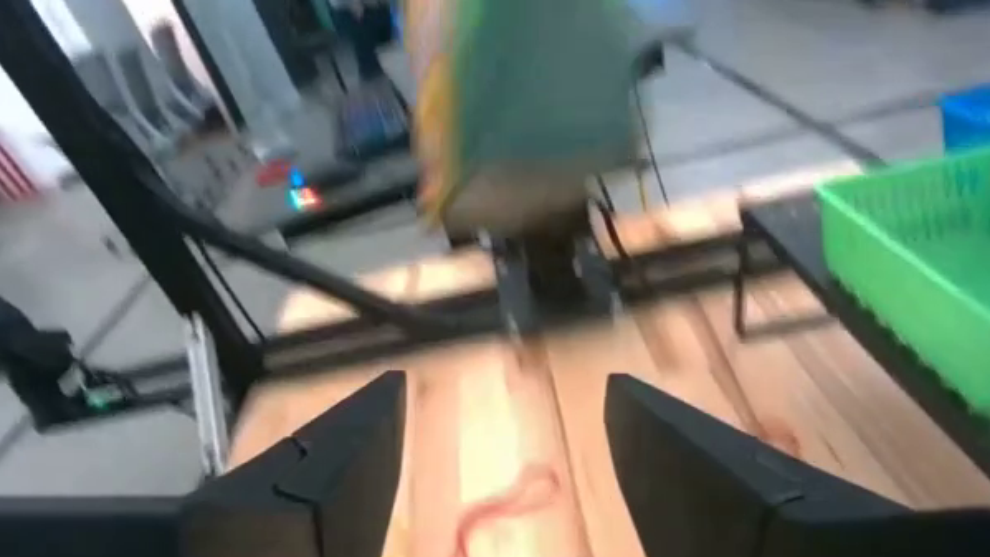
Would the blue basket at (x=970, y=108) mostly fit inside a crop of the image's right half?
yes

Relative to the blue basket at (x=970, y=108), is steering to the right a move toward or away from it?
toward

